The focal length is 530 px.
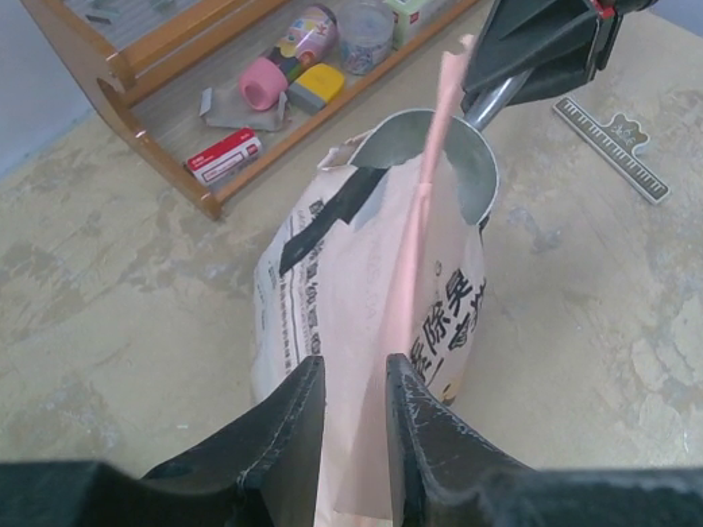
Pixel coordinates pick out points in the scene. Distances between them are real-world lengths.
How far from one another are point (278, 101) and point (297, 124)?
30 millimetres

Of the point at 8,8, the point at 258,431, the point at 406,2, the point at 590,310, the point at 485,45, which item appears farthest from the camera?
the point at 406,2

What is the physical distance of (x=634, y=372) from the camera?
0.423 meters

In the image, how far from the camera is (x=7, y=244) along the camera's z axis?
510 mm

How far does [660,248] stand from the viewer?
0.472 meters

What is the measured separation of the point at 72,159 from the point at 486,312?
1.444 feet

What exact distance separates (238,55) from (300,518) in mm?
568

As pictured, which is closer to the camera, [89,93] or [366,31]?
[89,93]

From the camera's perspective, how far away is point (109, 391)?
0.440 metres

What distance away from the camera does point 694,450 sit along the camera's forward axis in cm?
39.2

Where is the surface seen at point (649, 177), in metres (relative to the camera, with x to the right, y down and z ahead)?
(0.294, -0.085, 0.499)

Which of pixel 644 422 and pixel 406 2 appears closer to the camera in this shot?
pixel 644 422

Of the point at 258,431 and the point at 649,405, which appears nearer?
the point at 258,431

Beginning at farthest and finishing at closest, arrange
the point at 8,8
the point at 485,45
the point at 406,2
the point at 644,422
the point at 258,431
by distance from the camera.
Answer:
the point at 406,2, the point at 8,8, the point at 644,422, the point at 485,45, the point at 258,431

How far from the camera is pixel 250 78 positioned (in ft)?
1.727

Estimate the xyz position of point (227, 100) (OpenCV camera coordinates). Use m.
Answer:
(-0.128, -0.169, 0.556)

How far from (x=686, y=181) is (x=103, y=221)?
574mm

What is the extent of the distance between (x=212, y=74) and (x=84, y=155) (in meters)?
0.157

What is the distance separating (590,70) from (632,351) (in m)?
0.240

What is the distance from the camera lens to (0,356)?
1.509 feet

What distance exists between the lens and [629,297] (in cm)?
45.3

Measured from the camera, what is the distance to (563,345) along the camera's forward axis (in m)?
0.437

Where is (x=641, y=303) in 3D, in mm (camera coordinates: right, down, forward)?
(258, 36, 449)
